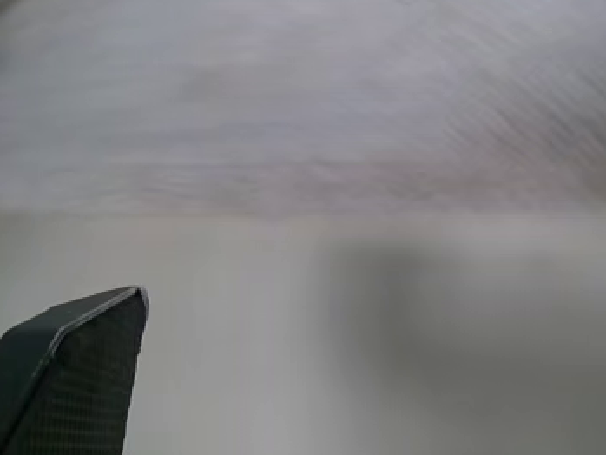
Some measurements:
What's the distance from my viewpoint to the point at [37, 23]?
Options: 16.8 inches | 11.7 inches
-> 11.7 inches
Along the viewing direction, how far away is the point at [339, 46]?
Options: 15.5 inches | 10.4 inches | 7.0 inches
-> 7.0 inches
How far back from the lens is the point at [117, 148]?
Options: 15.8 inches | 8.6 inches
-> 8.6 inches
